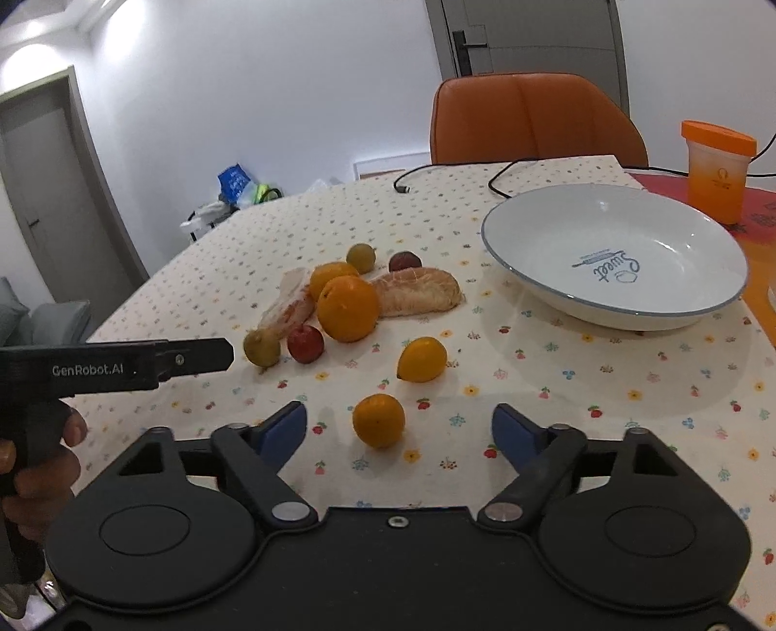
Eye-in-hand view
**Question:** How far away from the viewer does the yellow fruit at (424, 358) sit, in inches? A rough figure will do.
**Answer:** Around 7 inches.

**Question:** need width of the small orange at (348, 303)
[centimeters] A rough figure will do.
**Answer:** Just about 4 centimeters.

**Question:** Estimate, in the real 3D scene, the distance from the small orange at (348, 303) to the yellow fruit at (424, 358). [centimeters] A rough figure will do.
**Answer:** Just about 6 centimeters.

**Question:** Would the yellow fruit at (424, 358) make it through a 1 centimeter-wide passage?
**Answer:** no

